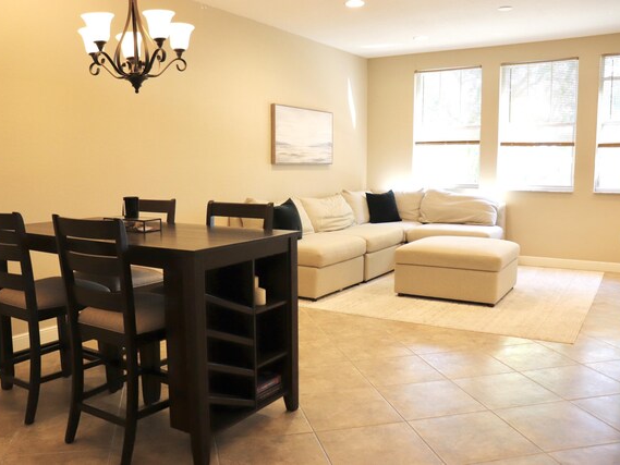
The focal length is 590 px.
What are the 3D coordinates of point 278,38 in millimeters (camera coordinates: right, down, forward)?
(-314, -1925, 5812)

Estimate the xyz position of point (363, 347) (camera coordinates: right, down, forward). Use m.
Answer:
(0.34, 0.74, 3.74)

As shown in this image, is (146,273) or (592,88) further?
(592,88)

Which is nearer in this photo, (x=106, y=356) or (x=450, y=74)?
(x=106, y=356)

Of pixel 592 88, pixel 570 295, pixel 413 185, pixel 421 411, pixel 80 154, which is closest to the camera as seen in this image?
pixel 421 411

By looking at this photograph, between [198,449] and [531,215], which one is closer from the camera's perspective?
[198,449]

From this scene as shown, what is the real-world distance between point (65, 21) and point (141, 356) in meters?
2.34

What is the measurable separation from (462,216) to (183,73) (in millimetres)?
3523

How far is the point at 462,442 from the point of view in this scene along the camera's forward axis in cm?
247

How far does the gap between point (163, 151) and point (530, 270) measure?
13.7 feet

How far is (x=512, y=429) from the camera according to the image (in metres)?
2.58

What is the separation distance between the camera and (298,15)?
5.27 metres

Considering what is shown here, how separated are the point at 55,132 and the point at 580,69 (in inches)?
211

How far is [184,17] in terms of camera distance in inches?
182

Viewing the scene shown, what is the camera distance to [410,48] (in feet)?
22.8

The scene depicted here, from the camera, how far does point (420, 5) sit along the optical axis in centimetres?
498

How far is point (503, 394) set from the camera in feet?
9.77

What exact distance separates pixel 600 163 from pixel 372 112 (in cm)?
279

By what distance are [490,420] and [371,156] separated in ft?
17.8

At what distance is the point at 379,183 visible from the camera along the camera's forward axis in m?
7.73

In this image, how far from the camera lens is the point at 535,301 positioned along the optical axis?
497 cm

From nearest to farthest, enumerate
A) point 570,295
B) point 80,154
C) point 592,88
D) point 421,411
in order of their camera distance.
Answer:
point 421,411, point 80,154, point 570,295, point 592,88

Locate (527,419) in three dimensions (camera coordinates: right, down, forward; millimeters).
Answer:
(989, 851, 2678)
